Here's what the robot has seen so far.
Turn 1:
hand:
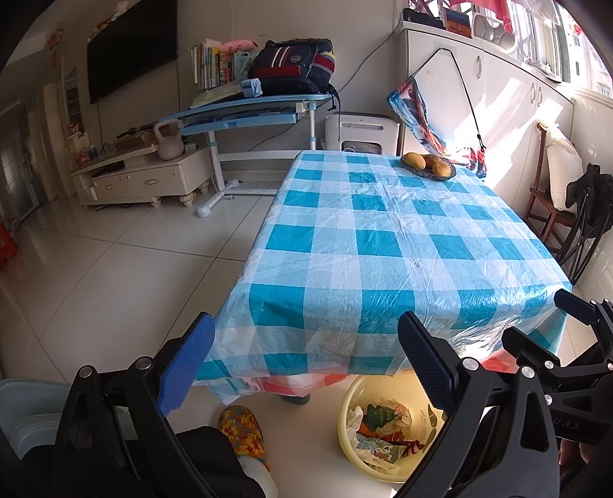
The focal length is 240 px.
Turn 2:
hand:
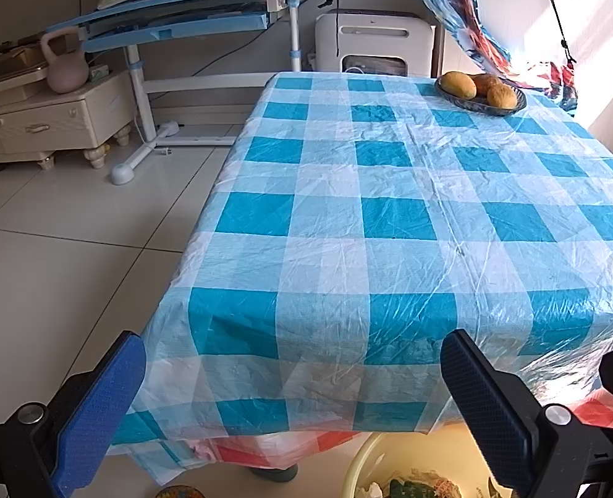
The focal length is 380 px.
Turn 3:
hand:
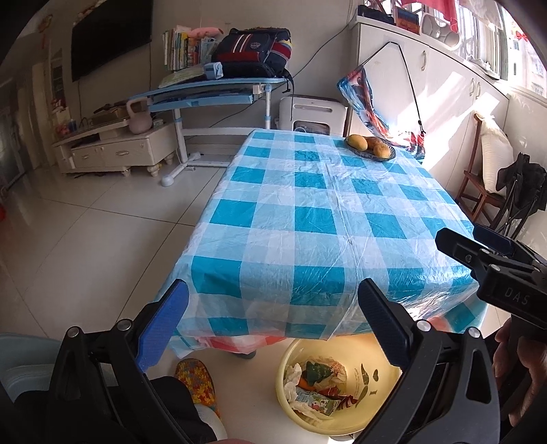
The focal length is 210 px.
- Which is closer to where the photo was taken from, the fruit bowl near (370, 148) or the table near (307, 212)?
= table
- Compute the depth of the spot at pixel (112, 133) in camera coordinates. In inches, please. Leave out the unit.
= 42.8
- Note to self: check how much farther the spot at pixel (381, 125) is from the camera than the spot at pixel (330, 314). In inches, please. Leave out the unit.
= 26.1
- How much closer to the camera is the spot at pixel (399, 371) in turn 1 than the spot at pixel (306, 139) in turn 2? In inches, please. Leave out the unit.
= 4.9
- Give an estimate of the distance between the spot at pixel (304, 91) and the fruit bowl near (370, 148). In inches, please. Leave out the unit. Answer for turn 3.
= 34.2
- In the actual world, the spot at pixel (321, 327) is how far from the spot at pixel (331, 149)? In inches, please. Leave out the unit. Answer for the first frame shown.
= 40.5
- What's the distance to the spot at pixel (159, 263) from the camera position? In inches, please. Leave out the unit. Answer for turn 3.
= 29.0
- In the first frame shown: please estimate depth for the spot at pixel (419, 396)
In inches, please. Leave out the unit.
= 14.9
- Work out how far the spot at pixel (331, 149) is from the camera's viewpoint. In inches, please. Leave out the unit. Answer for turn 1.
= 42.5
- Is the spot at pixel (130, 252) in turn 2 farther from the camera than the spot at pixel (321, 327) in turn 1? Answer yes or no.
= Yes
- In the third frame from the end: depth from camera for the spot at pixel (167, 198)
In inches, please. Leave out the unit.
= 56.3
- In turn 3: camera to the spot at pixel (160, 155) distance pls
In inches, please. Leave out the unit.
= 47.6
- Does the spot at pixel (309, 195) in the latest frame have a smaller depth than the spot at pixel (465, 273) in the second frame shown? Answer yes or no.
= No
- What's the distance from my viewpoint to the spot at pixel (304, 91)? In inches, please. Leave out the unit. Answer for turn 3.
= 43.7
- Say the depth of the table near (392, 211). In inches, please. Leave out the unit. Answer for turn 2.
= 11.7
